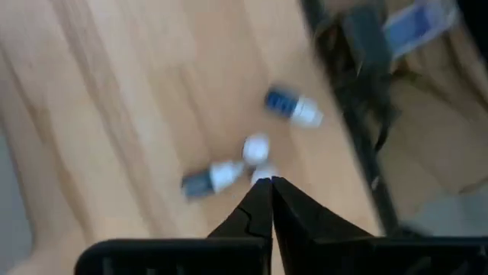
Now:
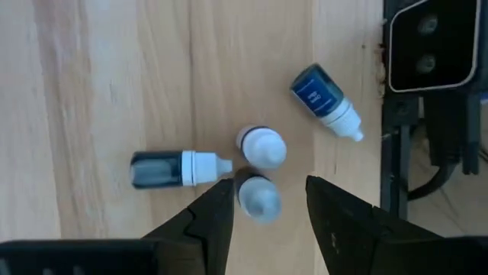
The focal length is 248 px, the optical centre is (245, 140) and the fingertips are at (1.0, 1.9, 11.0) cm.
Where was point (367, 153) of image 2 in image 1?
[331, 132]
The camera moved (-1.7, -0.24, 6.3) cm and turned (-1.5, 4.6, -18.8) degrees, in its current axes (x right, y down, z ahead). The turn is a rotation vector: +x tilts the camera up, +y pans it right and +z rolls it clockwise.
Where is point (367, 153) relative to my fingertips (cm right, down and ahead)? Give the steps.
In image 1: (331, 132)
Lens distortion: small
Corrected for the turn = (331, 132) rotated by (1.5, -4.6, 18.8) degrees = (309, 150)
Disparity in x = 309 − 367 = -58 px
Pixels from centre = 309 − 245 = 64 px
Depth = (focal length × move right − pixels from centre × move ahead) / disparity = (248 × (-1.7) − 64 × 6.3) / (-58) = (-421.6 − 403.2) / (-58) = -824.8 / (-58) = 14.2 cm
Right of the camera = (x − centre x) × depth / focal length = (367 − 245) × 14.2 / 248 = 7.0 cm
Down from the camera = (y − centre y) × depth / focal length = (153 − 140) × 14.2 / 248 = 0.7 cm
Offset = (right, down, depth) − fingertips = (7.0, 0.7, 14.2) − (1.0, 1.9, 11.0) = (6.0, -1.2, 3.2) cm
Is that point where the fingertips would close? no
